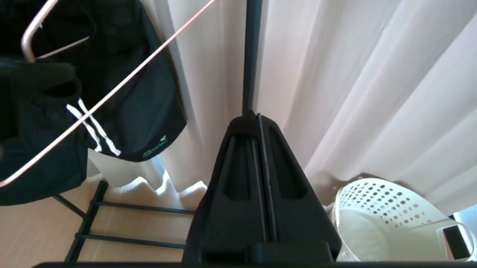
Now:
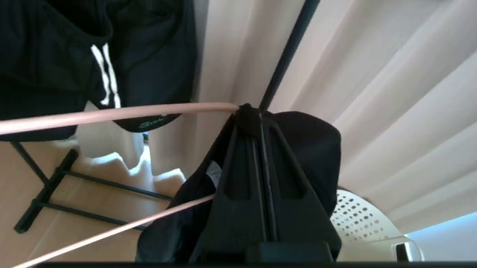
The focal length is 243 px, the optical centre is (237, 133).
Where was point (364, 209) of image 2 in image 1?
[399, 194]
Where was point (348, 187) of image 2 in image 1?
[377, 173]
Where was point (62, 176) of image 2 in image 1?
[97, 207]
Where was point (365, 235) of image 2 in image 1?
[406, 221]
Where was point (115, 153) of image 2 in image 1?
[140, 177]
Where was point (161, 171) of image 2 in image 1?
[184, 187]
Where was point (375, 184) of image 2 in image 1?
[404, 167]
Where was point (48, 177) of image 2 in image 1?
[85, 211]
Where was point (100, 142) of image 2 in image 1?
[123, 170]
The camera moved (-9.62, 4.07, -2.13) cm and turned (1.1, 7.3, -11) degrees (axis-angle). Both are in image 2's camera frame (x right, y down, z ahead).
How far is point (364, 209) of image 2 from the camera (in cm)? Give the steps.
Same point in image 1: (399, 194)
Lens distortion: small
Without the rotation = (399, 194) rotated by (-1.1, -7.3, 11) degrees = (345, 220)
Disparity in x = 345 - 364 = -19 px
Pixels from centre = 345 - 237 = 108 px
Depth = (focal length × move right - pixels from centre × move ahead) / disparity = (243 × (-9.62) - 108 × (-2.13)) / (-19) = (-2337.66 - (-230.04)) / (-19) = -2107.62 / (-19) = 110.9 cm
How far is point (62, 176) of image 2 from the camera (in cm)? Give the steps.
Same point in image 1: (97, 207)
Lens distortion: small
Without the rotation = (97, 207) rotated by (-1.1, -7.3, 11) degrees = (38, 185)
Disparity in x = 38 - 62 = -24 px
Pixels from centre = 38 - 237 = -199 px
Depth = (focal length × move right - pixels from centre × move ahead) / disparity = (243 × (-9.62) - (-199) × (-2.13)) / (-24) = (-2337.66 - 423.87) / (-24) = -2761.53 / (-24) = 115.1 cm
